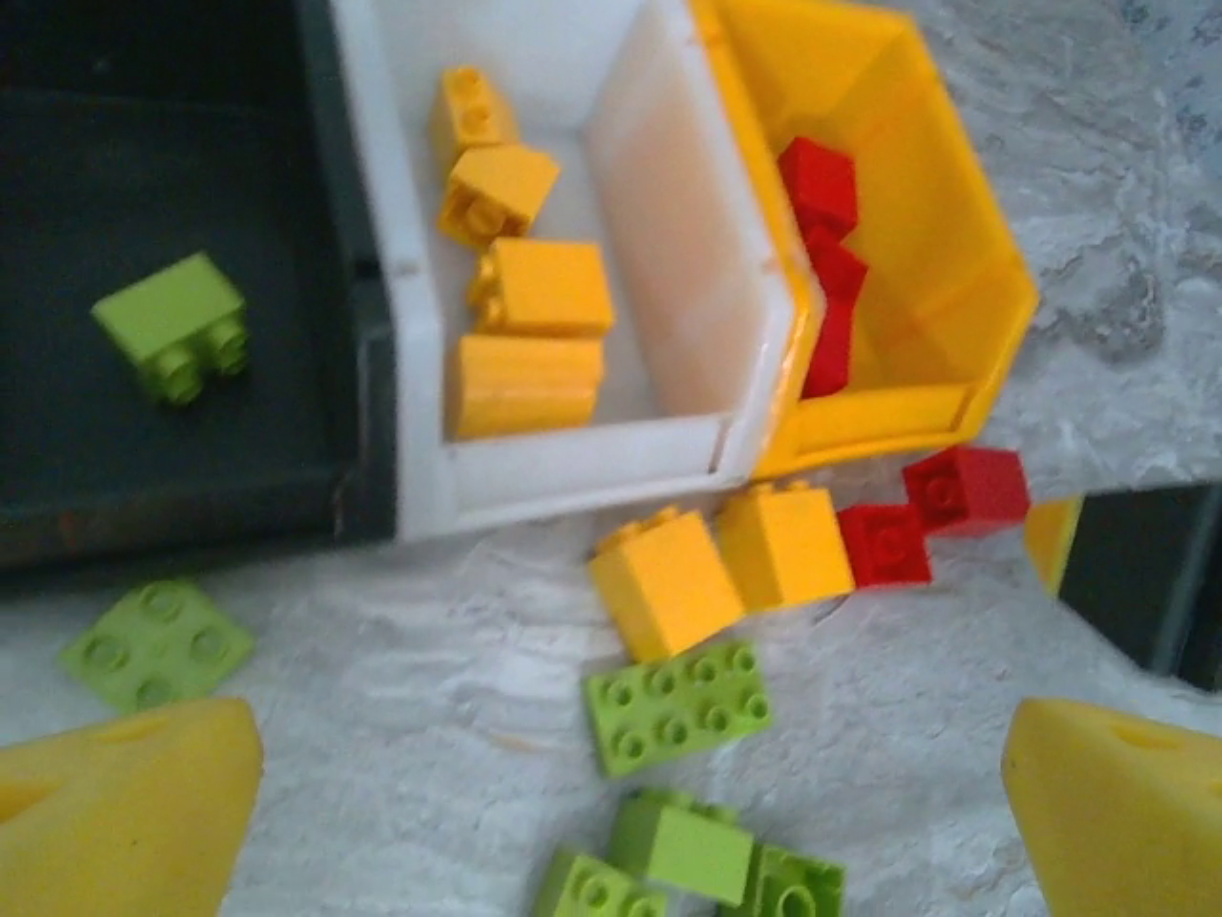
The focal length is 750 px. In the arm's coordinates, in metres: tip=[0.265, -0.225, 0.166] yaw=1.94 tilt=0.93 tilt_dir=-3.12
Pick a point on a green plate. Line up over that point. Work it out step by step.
Green plate: at (157, 646)
Spot straight below the gripper: (422, 763)
Error right in the image ≈ -0.073 m
Error up in the image ≈ 0.026 m
Image right, in the arm's axes = (cos(yaw), sin(yaw)) = (cos(1.94), sin(1.94)) = (-0.361, 0.933)
Image up, in the arm's axes = (-sin(yaw), cos(yaw)) = (-0.933, -0.361)
Move = error right · image right + error up · image up = -0.073 · (-0.361, 0.933) + 0.026 · (-0.933, -0.361) = (0.002, -0.077) m
Target = tip + move = (0.265, -0.225) + (0.002, -0.077) = (0.267, -0.302) m
Distance to move = √(0.002² + (-0.077)²) = 0.077 m
Lined up before moving (within 0.02 m)? 0.077 ≥ 0.02, so no
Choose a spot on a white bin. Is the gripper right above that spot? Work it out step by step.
White bin: at (669, 249)
Spot straight below the gripper: (422, 763)
Error right in the image ≈ 0.064 m
Error up in the image ≈ 0.175 m
Image right, in the arm's axes = (cos(yaw), sin(yaw)) = (cos(1.94), sin(1.94)) = (-0.361, 0.933)
Image up, in the arm's axes = (-sin(yaw), cos(yaw)) = (-0.933, -0.361)
Move = error right · image right + error up · image up = 0.064 · (-0.361, 0.933) + 0.175 · (-0.933, -0.361) = (-0.186, -0.003) m
Target = tip + move = (0.265, -0.225) + (-0.186, -0.003) = (0.079, -0.228) m
Distance to move = √((-0.186)² + (-0.003)²) = 0.186 m
Lined up (within 0.02 m)? 0.186 ≥ 0.02, so no
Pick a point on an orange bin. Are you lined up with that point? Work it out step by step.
Orange bin: at (955, 230)
Spot straight below the gripper: (422, 763)
Error right in the image ≈ 0.182 m
Error up in the image ≈ 0.202 m
Image right, in the arm's axes = (cos(yaw), sin(yaw)) = (cos(1.94), sin(1.94)) = (-0.361, 0.933)
Image up, in the arm's axes = (-sin(yaw), cos(yaw)) = (-0.933, -0.361)
Move = error right · image right + error up · image up = 0.182 · (-0.361, 0.933) + 0.202 · (-0.933, -0.361) = (-0.254, 0.097) m
Target = tip + move = (0.265, -0.225) + (-0.254, 0.097) = (0.011, -0.128) m
Distance to move = √((-0.254)² + 0.097²) = 0.272 m
Lined up (within 0.02 m)? 0.272 ≥ 0.02, so no
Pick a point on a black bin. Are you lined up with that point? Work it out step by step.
Black bin: at (115, 191)
Spot straight below the gripper: (422, 763)
Error right in the image ≈ -0.116 m
Error up in the image ≈ 0.168 m
Image right, in the arm's axes = (cos(yaw), sin(yaw)) = (cos(1.94), sin(1.94)) = (-0.361, 0.933)
Image up, in the arm's axes = (-sin(yaw), cos(yaw)) = (-0.933, -0.361)
Move = error right · image right + error up · image up = -0.116 · (-0.361, 0.933) + 0.168 · (-0.933, -0.361) = (-0.115, -0.169) m
Target = tip + move = (0.265, -0.225) + (-0.115, -0.169) = (0.150, -0.394) m
Distance to move = √((-0.115)² + (-0.169)²) = 0.204 m
Lined up (within 0.02 m)? 0.204 ≥ 0.02, so no
